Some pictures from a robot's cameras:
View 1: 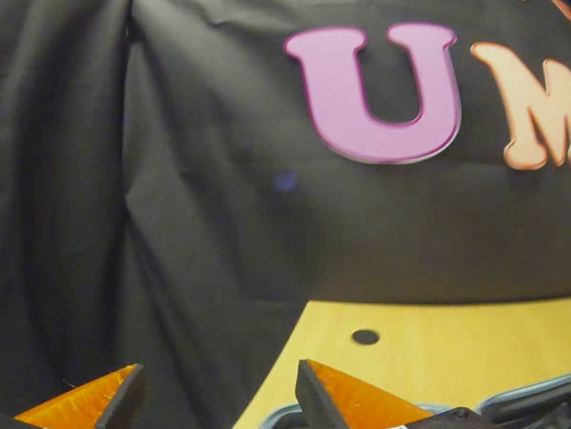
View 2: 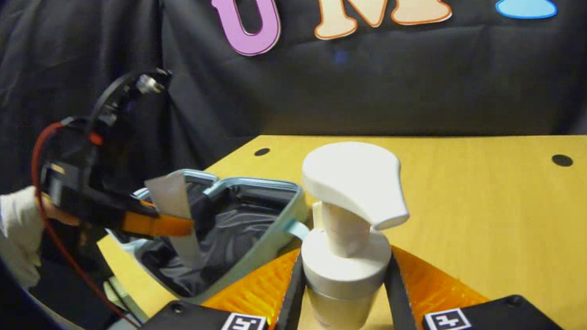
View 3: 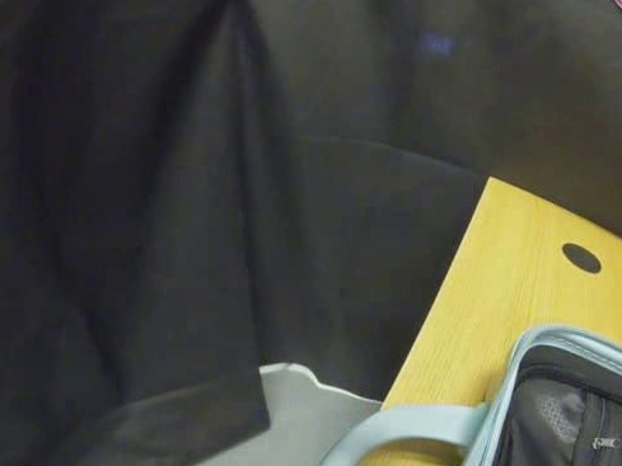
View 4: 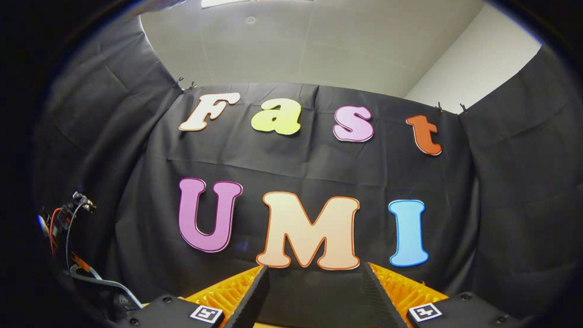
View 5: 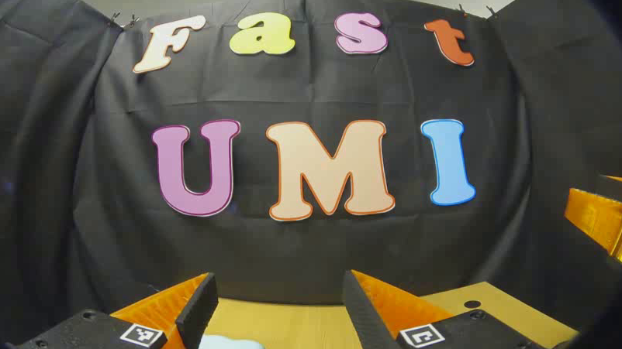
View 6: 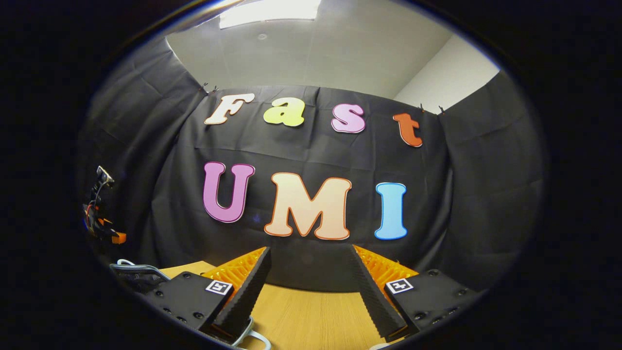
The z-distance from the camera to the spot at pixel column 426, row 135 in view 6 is 813 millimetres.
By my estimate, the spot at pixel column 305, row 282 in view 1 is 644 millimetres from the camera.
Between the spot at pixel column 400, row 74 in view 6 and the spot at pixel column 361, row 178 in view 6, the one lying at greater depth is the spot at pixel column 400, row 74 in view 6.
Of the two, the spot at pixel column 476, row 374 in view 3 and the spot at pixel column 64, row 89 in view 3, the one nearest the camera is the spot at pixel column 476, row 374 in view 3.
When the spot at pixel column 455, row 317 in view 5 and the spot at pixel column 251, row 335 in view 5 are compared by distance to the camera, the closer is the spot at pixel column 455, row 317 in view 5.
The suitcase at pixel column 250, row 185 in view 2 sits 557 millimetres from the camera.
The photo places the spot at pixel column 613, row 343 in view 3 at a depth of 186 millimetres.
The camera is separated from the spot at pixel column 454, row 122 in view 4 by 865 millimetres.
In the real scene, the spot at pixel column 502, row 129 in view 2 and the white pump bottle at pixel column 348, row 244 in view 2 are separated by 674 millimetres, point to point.
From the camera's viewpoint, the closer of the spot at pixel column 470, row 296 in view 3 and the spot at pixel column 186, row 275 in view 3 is the spot at pixel column 470, row 296 in view 3.
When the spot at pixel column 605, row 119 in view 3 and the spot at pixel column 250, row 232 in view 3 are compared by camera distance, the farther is the spot at pixel column 250, row 232 in view 3.
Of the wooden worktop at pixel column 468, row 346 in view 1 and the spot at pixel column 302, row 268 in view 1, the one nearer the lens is the wooden worktop at pixel column 468, row 346 in view 1.
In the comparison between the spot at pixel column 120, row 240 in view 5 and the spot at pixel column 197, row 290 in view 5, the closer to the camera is the spot at pixel column 197, row 290 in view 5.
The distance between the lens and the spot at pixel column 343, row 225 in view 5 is 663 millimetres.
